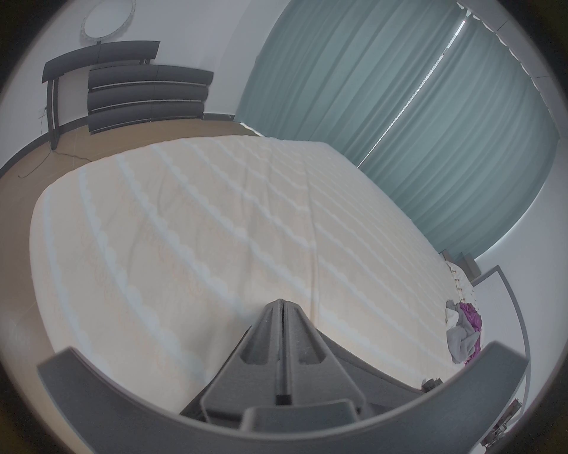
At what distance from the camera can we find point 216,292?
15.4 cm

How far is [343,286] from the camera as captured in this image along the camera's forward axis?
0.811ft

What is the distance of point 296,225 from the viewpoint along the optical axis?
0.286 meters

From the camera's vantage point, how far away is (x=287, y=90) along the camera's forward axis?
1284 mm

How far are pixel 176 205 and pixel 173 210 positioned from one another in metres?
0.010

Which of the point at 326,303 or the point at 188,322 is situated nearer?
the point at 188,322

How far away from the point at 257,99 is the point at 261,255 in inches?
80.54

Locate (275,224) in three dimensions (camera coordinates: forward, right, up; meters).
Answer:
(0.264, -0.013, 0.005)

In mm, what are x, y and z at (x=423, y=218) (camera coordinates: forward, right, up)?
(1167, 1358, 81)

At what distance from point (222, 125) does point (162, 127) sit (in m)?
0.717

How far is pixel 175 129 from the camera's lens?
1054 mm

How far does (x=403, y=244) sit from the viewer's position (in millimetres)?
537

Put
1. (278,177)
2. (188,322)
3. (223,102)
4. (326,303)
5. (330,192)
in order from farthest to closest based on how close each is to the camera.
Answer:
1. (223,102)
2. (330,192)
3. (278,177)
4. (326,303)
5. (188,322)

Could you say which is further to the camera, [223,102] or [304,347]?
[223,102]

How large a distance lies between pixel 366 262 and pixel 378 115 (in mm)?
1400

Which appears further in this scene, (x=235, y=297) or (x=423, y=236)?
(x=423, y=236)

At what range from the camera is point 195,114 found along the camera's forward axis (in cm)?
132.0

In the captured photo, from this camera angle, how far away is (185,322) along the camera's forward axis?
11.9 cm

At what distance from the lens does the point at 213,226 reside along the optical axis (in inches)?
8.15

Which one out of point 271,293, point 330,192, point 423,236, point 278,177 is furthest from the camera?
point 423,236

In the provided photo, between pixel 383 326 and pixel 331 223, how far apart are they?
0.808 feet

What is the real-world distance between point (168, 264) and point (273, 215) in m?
0.182

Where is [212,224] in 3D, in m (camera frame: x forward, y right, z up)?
(0.207, -0.102, 0.003)
